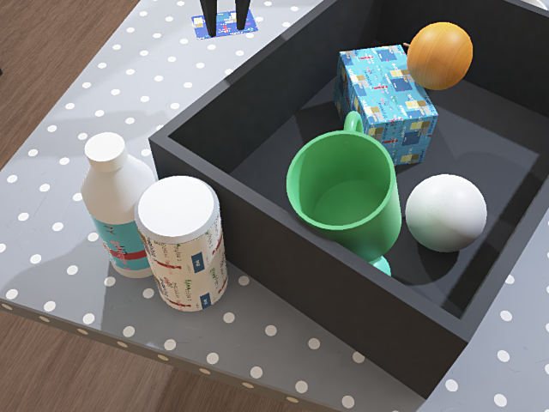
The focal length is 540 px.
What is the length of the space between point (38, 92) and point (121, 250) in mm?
1462

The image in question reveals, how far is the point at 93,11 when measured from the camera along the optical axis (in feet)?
6.58

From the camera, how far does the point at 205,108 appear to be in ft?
1.62

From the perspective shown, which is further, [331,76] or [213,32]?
[331,76]

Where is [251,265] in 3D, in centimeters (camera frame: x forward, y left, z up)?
(50.4, 2.1, -5.5)

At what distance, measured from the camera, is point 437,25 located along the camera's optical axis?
54.3cm

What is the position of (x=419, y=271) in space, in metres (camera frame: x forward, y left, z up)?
(0.525, -0.140, -0.063)

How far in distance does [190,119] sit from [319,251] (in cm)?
17.4

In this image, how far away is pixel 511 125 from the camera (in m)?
0.65

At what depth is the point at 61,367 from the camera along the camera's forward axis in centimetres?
120.3

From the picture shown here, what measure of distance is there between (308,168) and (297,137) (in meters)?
0.18

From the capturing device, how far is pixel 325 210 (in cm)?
50.6

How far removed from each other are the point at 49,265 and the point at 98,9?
1740 millimetres

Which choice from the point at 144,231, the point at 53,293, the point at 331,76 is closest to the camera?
the point at 144,231

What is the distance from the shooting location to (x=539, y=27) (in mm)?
591

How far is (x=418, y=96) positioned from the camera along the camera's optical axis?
1.861ft

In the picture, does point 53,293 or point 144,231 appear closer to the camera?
point 144,231

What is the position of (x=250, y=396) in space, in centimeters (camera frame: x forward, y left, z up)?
(116.9, 5.1, -41.0)

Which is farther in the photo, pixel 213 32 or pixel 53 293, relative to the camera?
pixel 213 32

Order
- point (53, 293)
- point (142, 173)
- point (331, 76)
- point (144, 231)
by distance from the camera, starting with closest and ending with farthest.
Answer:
point (144, 231) → point (142, 173) → point (53, 293) → point (331, 76)

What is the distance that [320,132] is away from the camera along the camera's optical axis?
636mm

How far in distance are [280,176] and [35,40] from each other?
1.65 metres
